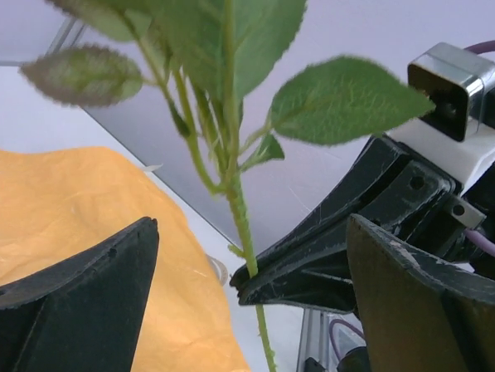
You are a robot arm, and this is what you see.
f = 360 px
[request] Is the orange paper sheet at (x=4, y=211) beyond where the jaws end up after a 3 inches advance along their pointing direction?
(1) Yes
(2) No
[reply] (1) Yes
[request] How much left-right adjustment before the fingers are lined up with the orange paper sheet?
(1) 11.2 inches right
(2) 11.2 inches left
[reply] (2) 11.2 inches left
